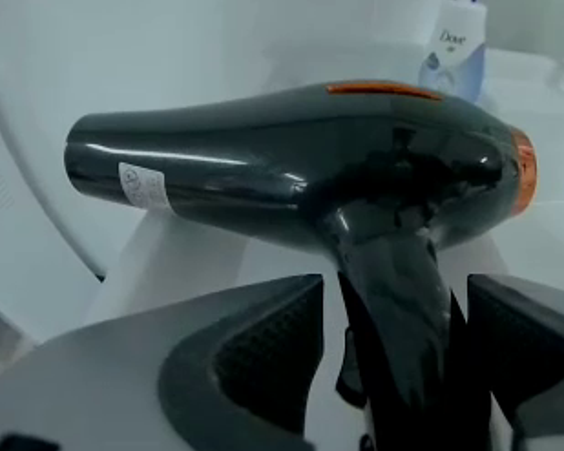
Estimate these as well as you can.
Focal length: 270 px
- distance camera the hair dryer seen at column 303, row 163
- 102 millimetres.
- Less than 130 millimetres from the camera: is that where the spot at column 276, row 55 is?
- No.
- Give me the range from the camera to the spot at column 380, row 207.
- 97 millimetres.
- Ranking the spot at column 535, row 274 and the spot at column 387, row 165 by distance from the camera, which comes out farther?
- The spot at column 535, row 274.
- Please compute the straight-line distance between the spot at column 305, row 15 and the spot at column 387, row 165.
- 310 millimetres.
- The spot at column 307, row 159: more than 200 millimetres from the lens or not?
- No.
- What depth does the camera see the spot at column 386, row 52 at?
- 278 millimetres.
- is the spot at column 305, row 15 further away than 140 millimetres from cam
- Yes.
